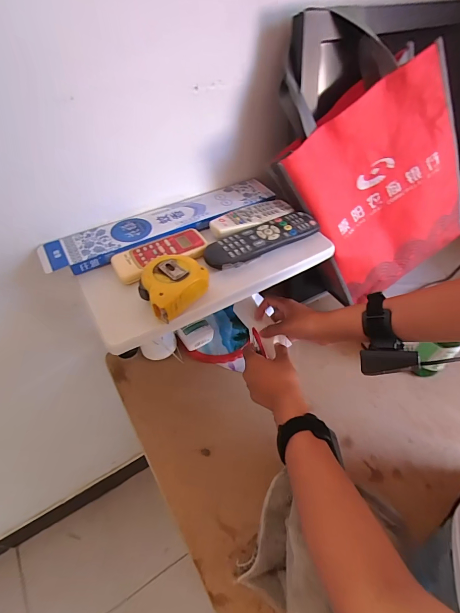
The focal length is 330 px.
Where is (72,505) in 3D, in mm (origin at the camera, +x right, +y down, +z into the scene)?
(-528, 666, 1097)

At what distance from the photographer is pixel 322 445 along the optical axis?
357 millimetres

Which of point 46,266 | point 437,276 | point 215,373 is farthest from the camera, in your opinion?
point 437,276

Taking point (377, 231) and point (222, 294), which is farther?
point (377, 231)

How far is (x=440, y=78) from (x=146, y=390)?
66.4cm

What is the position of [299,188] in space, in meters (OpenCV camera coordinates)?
(0.106, -0.181, 0.503)

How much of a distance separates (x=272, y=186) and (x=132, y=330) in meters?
0.344

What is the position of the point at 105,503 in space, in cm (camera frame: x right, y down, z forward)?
(-43.1, 68.0, 113.2)

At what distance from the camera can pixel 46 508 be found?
1017 mm

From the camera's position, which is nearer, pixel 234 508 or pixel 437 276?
pixel 234 508

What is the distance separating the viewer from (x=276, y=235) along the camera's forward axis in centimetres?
48.1

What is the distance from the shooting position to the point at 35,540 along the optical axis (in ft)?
3.563

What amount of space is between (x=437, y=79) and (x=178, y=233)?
16.93 inches

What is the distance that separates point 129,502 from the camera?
1.134m

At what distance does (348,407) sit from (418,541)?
0.651 feet

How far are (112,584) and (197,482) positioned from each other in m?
0.832

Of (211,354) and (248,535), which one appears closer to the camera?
(248,535)

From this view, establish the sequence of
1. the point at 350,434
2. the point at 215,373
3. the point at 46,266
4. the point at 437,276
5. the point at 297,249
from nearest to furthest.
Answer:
the point at 46,266, the point at 297,249, the point at 350,434, the point at 215,373, the point at 437,276

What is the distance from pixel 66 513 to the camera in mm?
1099

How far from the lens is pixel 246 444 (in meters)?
0.520

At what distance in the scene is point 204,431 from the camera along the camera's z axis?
53.7cm

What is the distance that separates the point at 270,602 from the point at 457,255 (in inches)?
32.07

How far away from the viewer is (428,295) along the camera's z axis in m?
0.386
